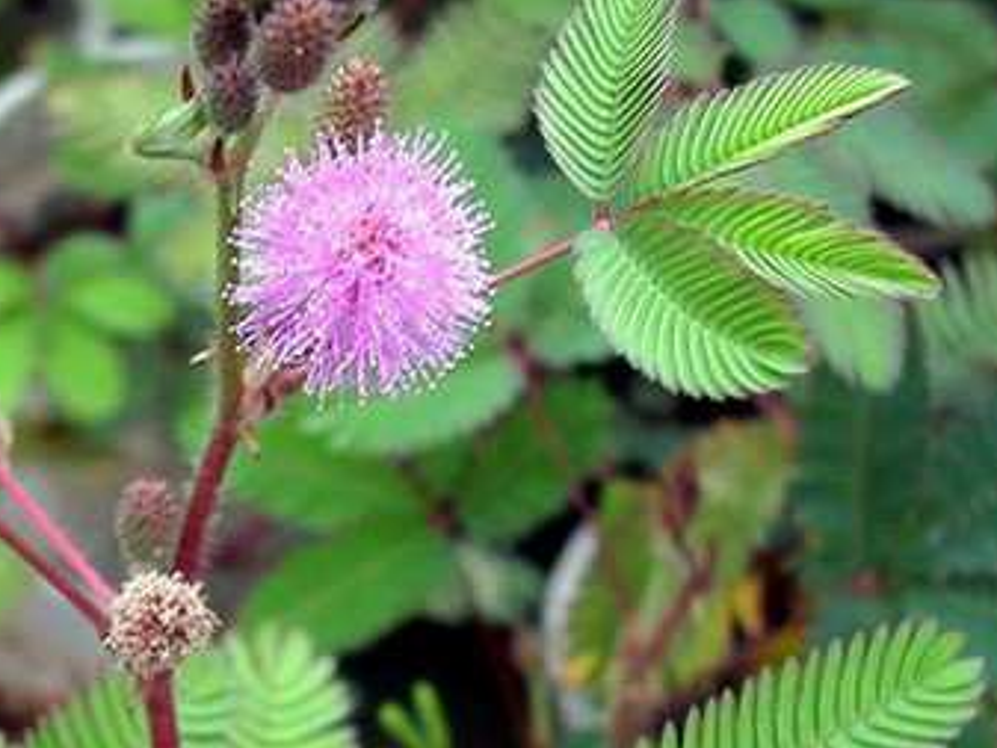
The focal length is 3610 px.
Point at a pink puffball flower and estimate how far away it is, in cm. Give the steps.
Location: (365, 264)
Edge pixels: (282, 368), (451, 155)
Apparent size = sqrt((451 - 282)**2 + (368 - 155)**2) = 272 px
True size ~ 2.1 cm
Distance = focal length * true size / apparent size = 3610 * 2.1 / 272 = 27.9 cm
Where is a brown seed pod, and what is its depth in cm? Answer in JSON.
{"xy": [294, 42], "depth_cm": 27.3}
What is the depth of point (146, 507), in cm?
29.5
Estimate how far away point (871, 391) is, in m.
0.40
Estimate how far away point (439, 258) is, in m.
0.28
